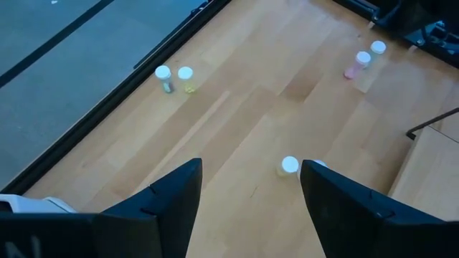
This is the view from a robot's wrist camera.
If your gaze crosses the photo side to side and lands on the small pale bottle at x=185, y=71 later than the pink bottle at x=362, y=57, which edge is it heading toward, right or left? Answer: left
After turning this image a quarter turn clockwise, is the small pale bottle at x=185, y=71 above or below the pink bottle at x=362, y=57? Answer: above
